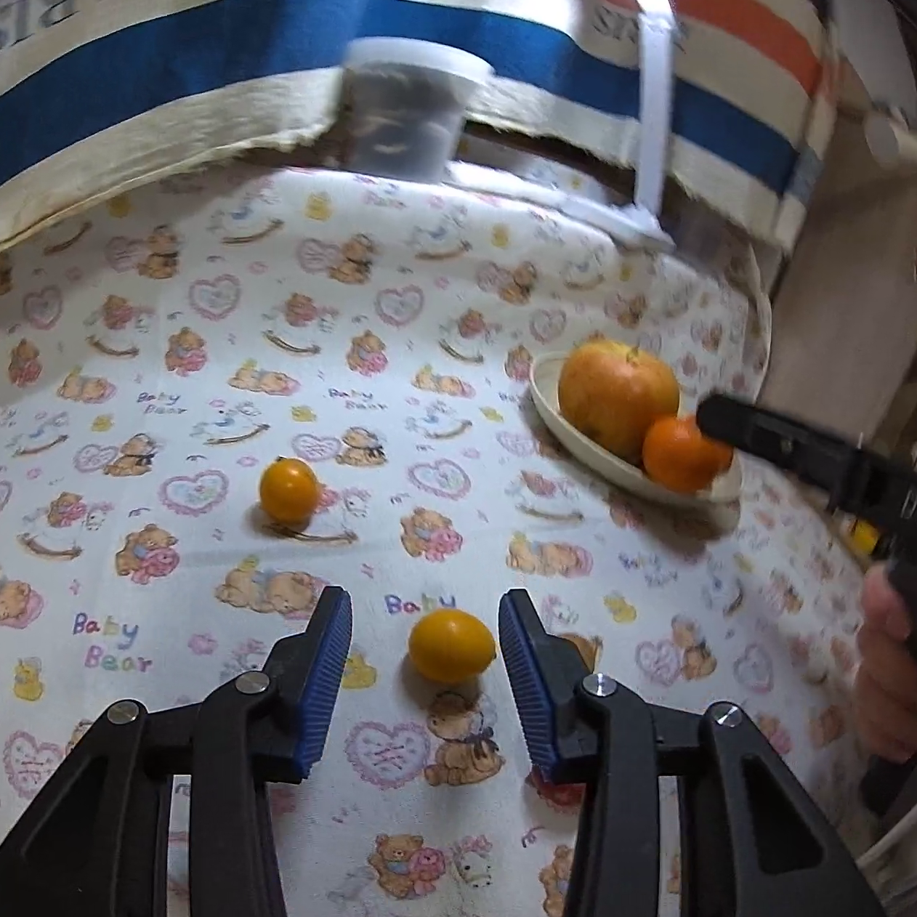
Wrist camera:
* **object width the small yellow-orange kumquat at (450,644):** 0.03 m
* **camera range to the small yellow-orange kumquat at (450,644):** 0.14 m
